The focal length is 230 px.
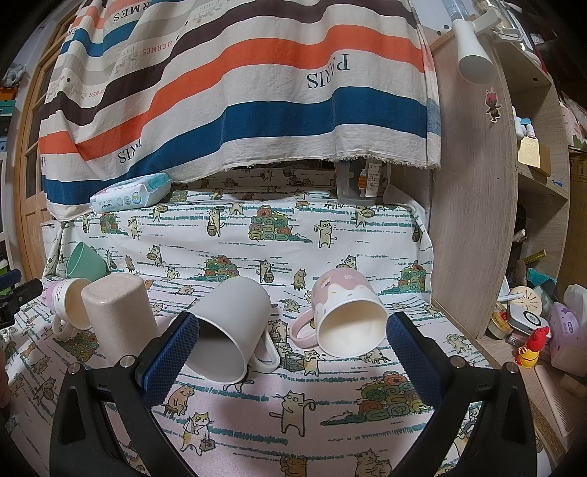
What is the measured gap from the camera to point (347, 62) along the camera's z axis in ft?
0.856

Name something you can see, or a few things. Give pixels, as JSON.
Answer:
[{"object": "beige tumbler", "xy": [117, 315]}]

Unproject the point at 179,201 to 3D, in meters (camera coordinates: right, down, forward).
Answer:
(-0.270, -0.109, 0.477)

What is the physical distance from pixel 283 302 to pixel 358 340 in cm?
15.6

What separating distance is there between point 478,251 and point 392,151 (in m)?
0.203

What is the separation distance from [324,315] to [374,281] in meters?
0.236

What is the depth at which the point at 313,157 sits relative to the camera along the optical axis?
0.399 meters

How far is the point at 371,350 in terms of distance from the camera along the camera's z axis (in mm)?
249

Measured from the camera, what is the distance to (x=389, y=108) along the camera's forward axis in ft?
0.930

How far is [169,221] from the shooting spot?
0.397 m

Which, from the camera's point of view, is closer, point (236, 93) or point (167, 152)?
point (236, 93)

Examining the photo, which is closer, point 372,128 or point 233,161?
point 372,128

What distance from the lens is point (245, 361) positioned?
0.179 metres

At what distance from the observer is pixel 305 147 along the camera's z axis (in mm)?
391

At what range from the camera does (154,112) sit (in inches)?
15.17

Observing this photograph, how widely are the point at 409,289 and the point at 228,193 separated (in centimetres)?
44.6

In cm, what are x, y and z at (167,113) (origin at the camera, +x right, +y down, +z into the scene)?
(-28.3, -30.0, 38.1)

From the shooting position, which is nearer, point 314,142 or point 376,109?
point 376,109
